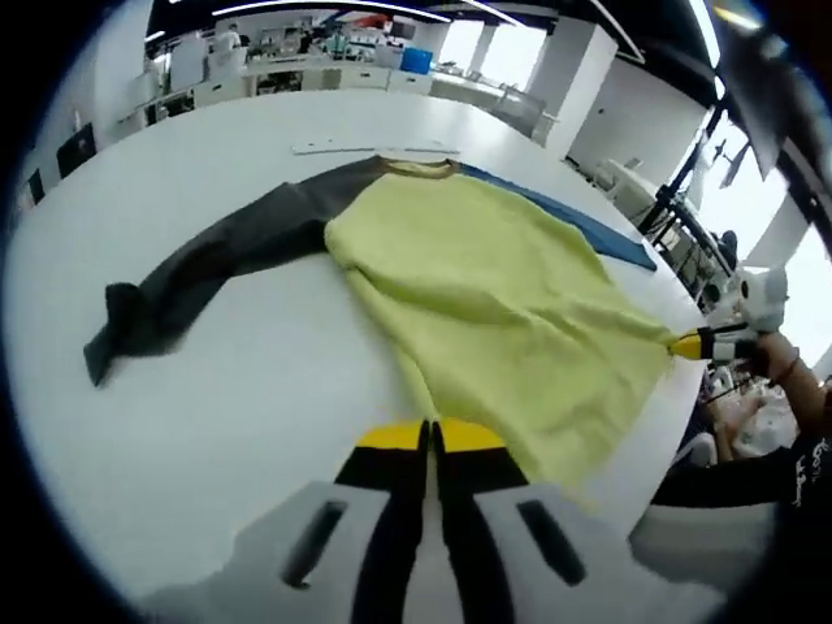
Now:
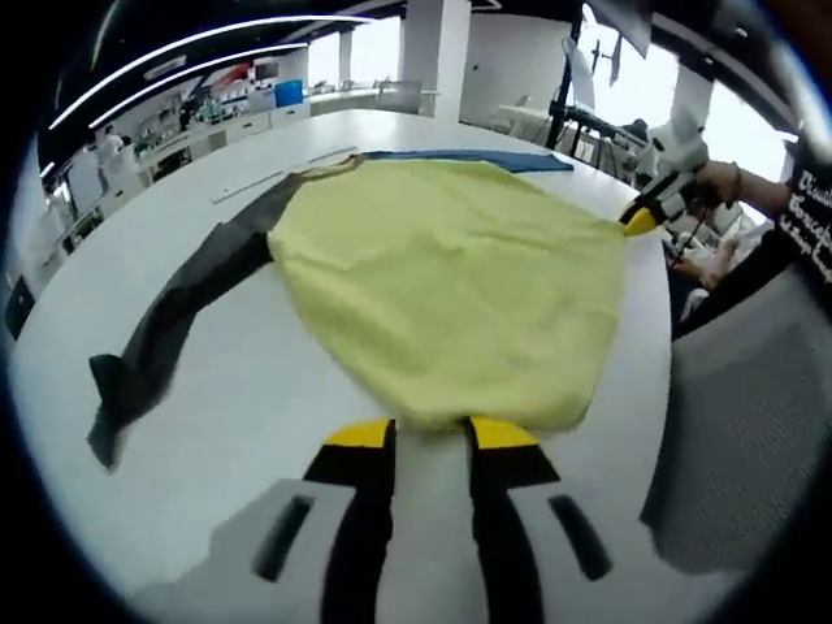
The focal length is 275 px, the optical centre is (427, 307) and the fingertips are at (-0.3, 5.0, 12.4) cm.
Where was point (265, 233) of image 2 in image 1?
[325, 222]
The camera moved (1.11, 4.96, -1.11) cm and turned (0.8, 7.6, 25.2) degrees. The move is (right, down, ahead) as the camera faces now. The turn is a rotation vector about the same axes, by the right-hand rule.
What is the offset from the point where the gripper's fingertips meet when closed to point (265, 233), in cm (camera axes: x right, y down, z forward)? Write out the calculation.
In image 1: (325, 222)
Lens distortion: too large to triangulate
Estimated depth ≈ 22.4 cm
Right of the camera ≈ -15.5 cm
Down from the camera ≈ -7.1 cm
Offset = (right, down, depth) − fingertips = (-15.5, -7.1, 22.4) − (-0.3, 5.0, 12.4) = (-15.2, -12.1, 10.0) cm
Would closing now pinch that exact spot? no
